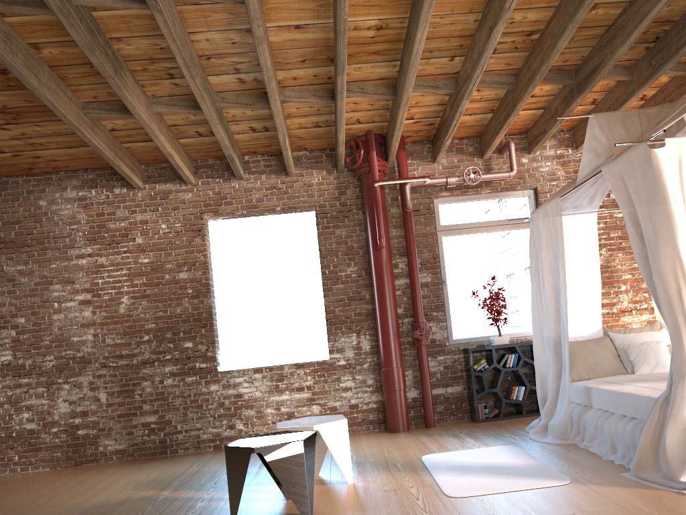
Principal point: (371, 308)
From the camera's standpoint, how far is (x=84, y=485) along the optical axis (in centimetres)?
550

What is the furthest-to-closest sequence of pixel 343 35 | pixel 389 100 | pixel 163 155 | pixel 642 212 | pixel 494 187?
pixel 494 187, pixel 163 155, pixel 389 100, pixel 343 35, pixel 642 212

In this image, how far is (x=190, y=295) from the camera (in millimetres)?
6849

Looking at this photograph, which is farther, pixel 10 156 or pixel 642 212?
pixel 10 156

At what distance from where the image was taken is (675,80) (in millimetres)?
6080

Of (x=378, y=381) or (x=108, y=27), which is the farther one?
(x=378, y=381)

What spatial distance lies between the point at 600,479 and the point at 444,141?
3.99 m

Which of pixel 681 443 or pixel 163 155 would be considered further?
pixel 163 155

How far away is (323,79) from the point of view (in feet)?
17.6

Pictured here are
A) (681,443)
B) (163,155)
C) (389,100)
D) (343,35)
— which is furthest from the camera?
(163,155)

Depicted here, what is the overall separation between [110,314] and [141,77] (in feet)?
9.47

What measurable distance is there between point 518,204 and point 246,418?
4.13 m

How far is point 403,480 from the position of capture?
4398mm

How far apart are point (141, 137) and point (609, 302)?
18.5ft

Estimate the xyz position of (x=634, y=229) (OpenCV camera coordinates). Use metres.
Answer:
(1.76, -0.54, 3.98)

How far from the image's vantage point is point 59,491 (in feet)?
17.5

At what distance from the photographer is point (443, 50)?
16.7ft

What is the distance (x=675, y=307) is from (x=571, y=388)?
185cm

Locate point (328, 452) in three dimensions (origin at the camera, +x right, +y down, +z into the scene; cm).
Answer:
(-43, 142, 583)

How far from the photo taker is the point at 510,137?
7.19m

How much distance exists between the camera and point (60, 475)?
6208 mm

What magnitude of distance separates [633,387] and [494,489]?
1.47m

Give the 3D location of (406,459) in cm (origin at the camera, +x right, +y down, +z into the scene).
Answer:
(30, 131, 515)
